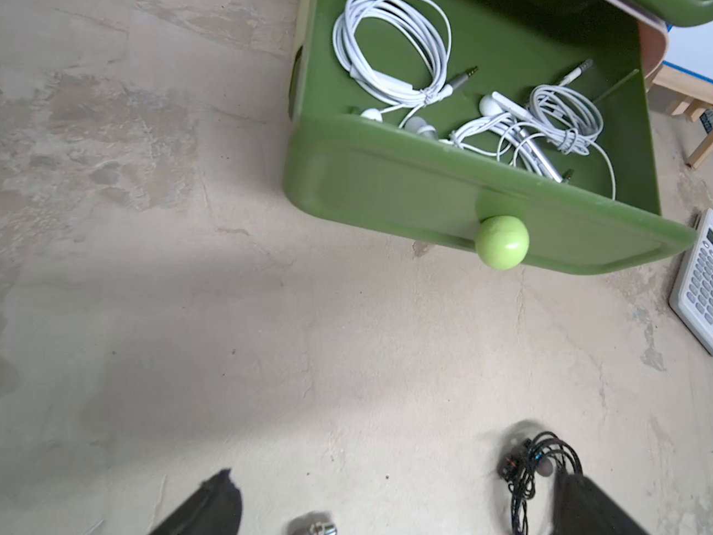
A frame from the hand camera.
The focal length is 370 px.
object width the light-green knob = 2.3cm
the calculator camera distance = 38.8cm
